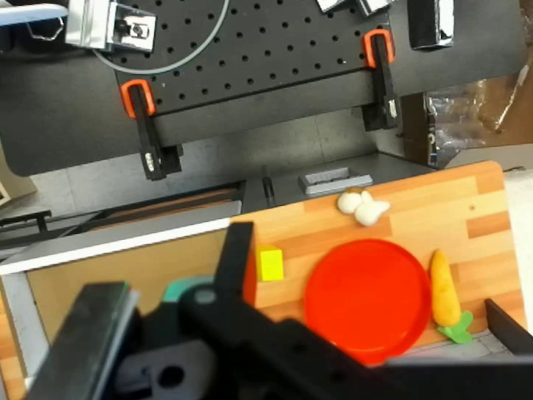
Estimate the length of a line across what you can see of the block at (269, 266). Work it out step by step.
Physical size ≈ 4.9 cm
Opposite edges: (268, 245), (271, 280)
Size in pixels = √((271 - 268)² + (280 - 245)²) = 35 px
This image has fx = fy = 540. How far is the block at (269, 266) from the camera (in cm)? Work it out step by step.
Distance from the camera = focal length · physical size / size in pixels = 540 · 4.9 / 35 = 75.6 cm
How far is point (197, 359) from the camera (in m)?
0.113
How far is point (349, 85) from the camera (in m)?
0.621
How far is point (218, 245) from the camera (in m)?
0.852
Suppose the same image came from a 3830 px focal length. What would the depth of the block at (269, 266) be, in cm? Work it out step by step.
Distance from the camera = focal length · physical size / size in pixels = 3830 · 4.9 / 35 = 536.2 cm
